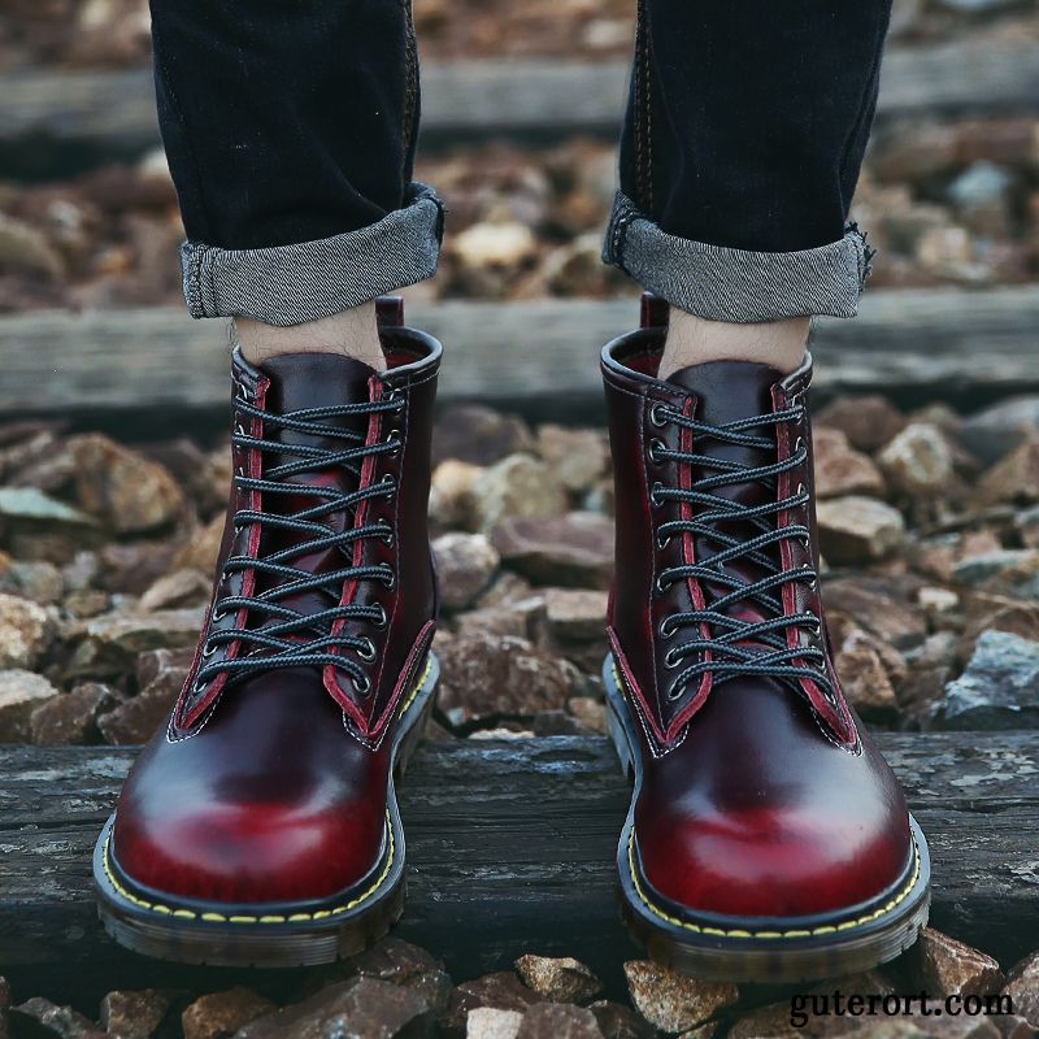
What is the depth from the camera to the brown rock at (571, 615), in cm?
238.3
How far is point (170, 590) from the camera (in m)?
2.46
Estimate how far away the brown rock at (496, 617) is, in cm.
236.2
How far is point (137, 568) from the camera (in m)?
2.68
